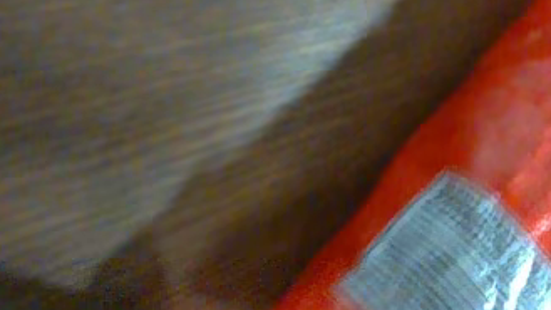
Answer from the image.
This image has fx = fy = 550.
Work out how far pixel (108, 101) is from the camera's viewpoint. Tell me briefly.
Answer:
It's 86 millimetres away.
Work out how far pixel (280, 233) is from the camera's viewpoint. Tell me briefly.
Answer:
It's 107 millimetres away.
Work out how far pixel (218, 46) is from the camera's viewpoint. Tell me briefly.
Answer:
It's 91 millimetres away.
Work out how far pixel (106, 232) is from the camera's viewpoint. Tell me briefly.
Answer:
It's 91 millimetres away.
Work out how far pixel (330, 15) is from the camera's viewpoint. Tell me briefly.
Answer:
It's 99 millimetres away.
